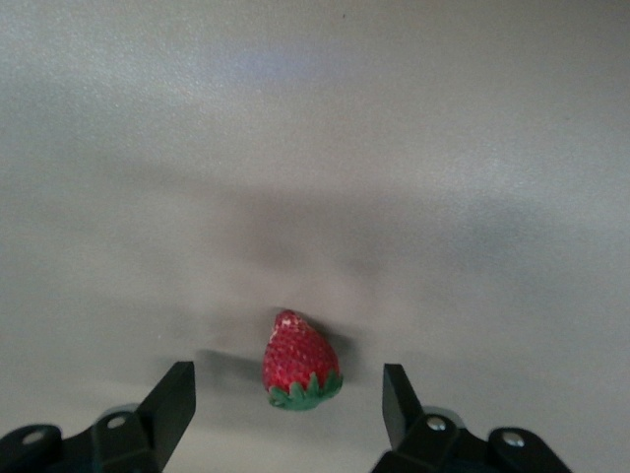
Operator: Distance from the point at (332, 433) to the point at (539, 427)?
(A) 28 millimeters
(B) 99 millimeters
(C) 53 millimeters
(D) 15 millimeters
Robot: (B)
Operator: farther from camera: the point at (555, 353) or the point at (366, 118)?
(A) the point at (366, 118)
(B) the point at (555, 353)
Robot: (B)
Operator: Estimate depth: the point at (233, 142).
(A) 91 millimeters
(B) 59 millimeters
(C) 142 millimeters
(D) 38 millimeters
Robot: (C)
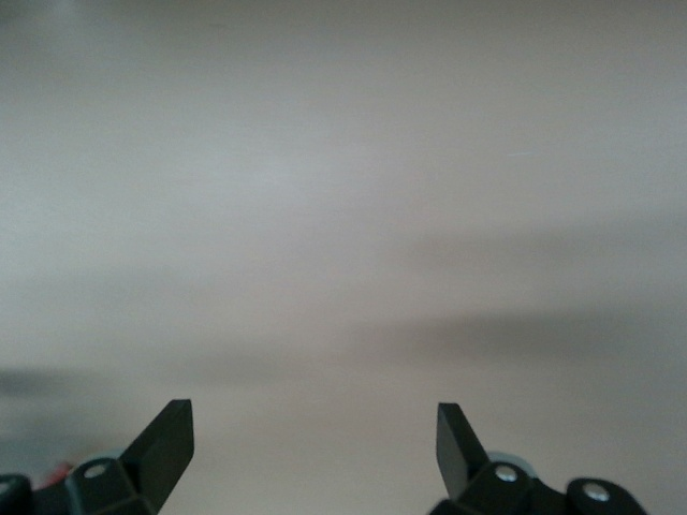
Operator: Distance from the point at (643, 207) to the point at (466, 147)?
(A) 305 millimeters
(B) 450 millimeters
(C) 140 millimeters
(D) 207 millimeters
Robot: (C)
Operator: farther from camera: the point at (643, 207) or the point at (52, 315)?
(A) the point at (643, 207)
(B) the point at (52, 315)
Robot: (B)
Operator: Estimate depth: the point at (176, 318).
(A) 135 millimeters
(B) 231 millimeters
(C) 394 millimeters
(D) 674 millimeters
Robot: (C)
